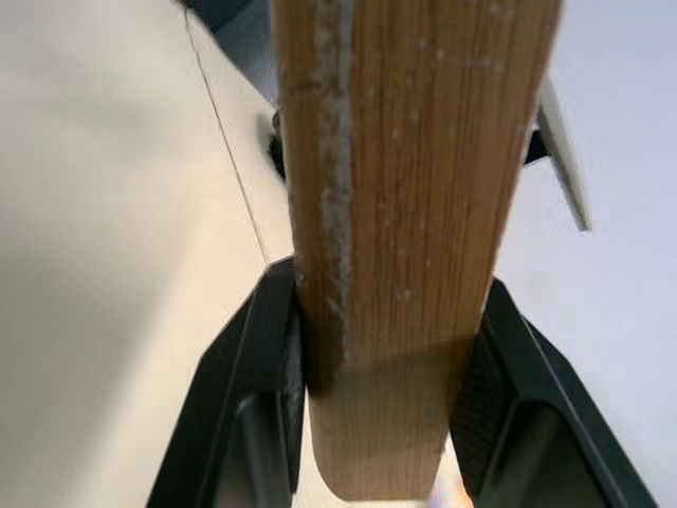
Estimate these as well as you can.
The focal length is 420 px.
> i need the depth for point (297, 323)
about 2.7 in
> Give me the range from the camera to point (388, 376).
about 2.8 in
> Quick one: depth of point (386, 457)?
about 3.6 in
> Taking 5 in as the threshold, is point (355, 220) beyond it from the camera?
no
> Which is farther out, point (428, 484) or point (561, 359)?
point (428, 484)
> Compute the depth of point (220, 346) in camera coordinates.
about 2.5 in
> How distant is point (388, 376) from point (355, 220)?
about 1.1 in
